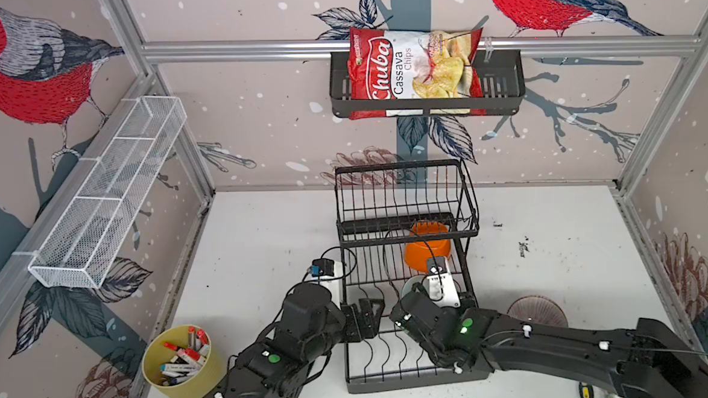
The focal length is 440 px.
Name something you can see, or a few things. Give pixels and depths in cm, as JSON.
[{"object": "white wire mesh shelf", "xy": [141, 138], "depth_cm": 89.7}]
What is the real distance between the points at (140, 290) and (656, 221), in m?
1.264
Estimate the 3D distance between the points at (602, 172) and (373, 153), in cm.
65.2
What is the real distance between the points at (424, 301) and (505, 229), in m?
0.553
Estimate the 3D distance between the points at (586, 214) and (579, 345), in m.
0.746
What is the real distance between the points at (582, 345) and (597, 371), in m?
0.035
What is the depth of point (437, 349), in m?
0.663
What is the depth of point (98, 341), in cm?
83.4
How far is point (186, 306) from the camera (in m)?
1.011
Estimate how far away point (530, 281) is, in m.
1.085
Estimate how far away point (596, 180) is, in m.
1.274
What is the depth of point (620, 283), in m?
1.032
